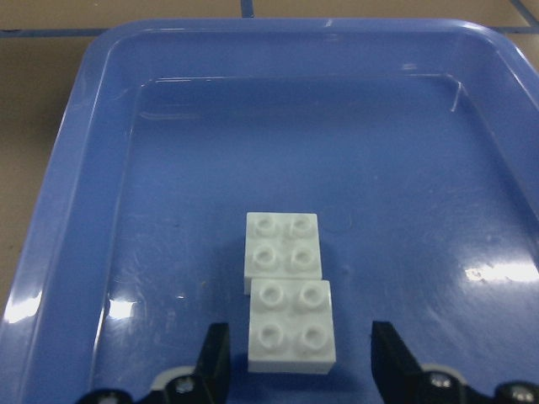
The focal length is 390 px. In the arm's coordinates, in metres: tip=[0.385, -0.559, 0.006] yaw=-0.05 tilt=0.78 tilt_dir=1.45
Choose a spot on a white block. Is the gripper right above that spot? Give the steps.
White block: pixel (290, 321)
Going straight down, the gripper lands at: (300, 342)
Offset right in the picture ≈ -0.006 m
Offset up in the picture ≈ 0.002 m
Picture right, in the arm's axes = (cos(yaw), sin(yaw)) = (cos(-0.05), sin(-0.05)) = (0.999, -0.050)
Picture up, in the arm's axes = (-sin(yaw), cos(yaw)) = (0.050, 0.999)
Move = offset right × picture right + offset up × picture up = -0.006 × (0.999, -0.050) + 0.002 × (0.050, 0.999) = (-0.006, 0.002) m
Goal = tip + move = (0.385, -0.559) + (-0.006, 0.002) = (0.379, -0.557) m
Distance to move = √((-0.006)² + 0.002²) = 0.006 m
Lined up (within 0.02 m)? 0.006 < 0.02, so yes
